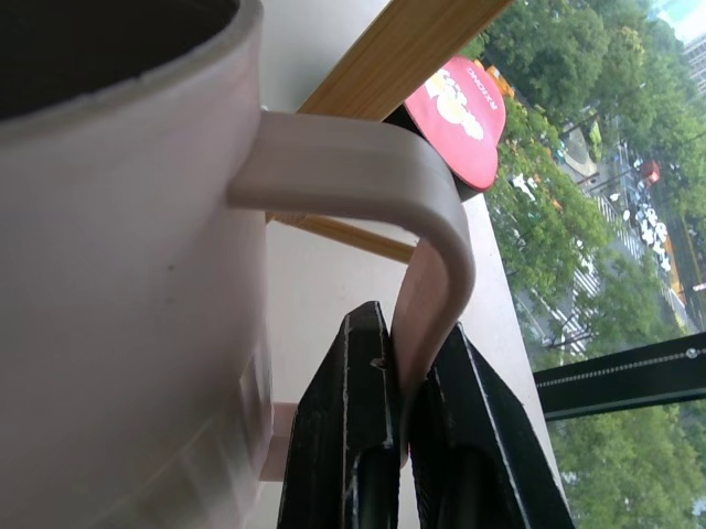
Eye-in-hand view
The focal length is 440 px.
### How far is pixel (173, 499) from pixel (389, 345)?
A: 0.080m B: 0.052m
B: 0.052m

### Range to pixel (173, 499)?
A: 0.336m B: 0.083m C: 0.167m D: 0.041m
B: 0.083m

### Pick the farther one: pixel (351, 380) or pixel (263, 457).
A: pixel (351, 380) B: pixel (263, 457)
B: pixel (263, 457)

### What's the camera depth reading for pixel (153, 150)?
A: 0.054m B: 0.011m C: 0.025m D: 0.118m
A: 0.054m

